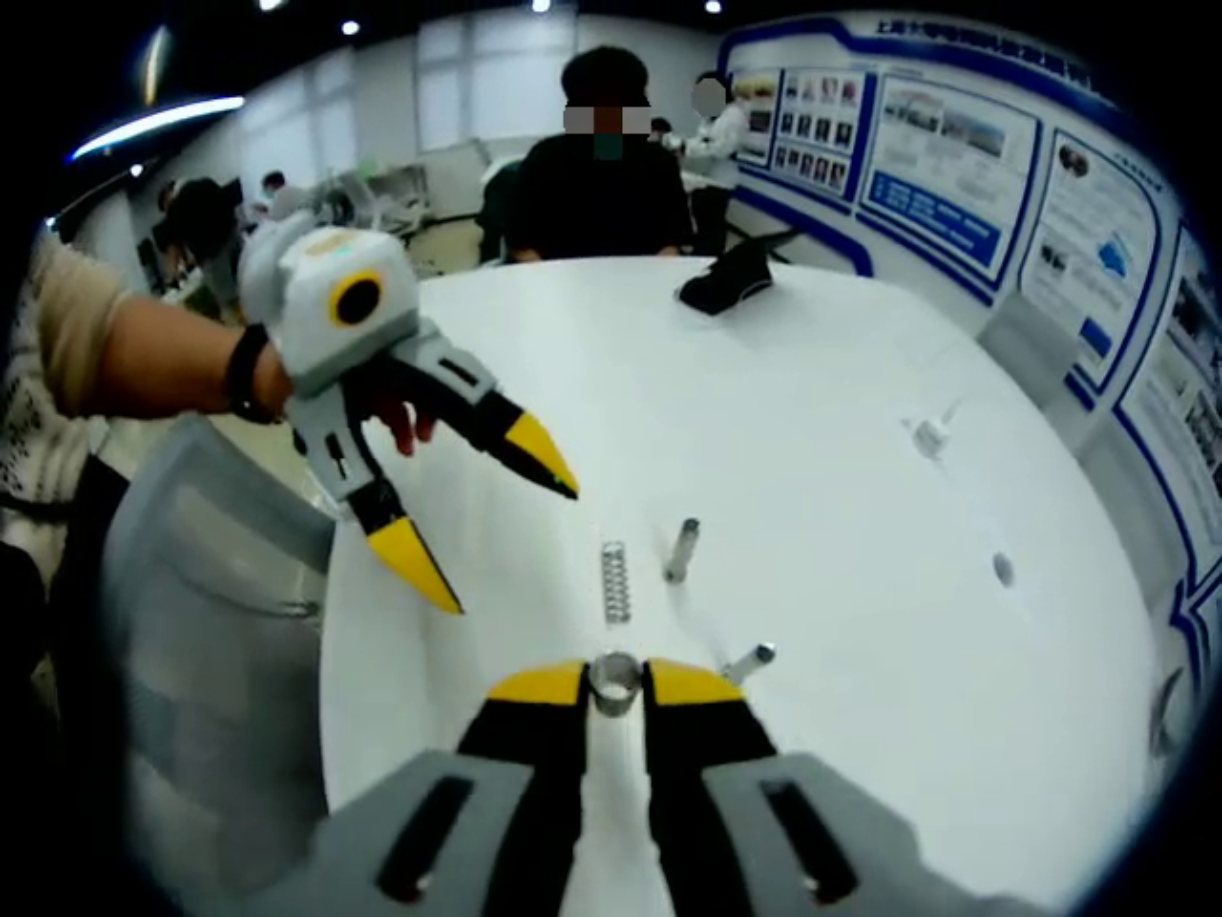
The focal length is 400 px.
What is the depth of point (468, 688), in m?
0.201
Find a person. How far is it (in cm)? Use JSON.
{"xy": [613, 163], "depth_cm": 77.2}
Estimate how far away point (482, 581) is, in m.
0.249
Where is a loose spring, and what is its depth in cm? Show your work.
Position in the image: (617, 581)
Edges: (610, 541), (618, 623)
Span in the image = √((618 - 610)² + (623 - 541)²) = 82 px
Real span ≈ 5.4 cm
Distance = focal length · real span / span in the image = 400 · 5.4 / 82 = 26.3 cm
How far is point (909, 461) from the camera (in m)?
0.346
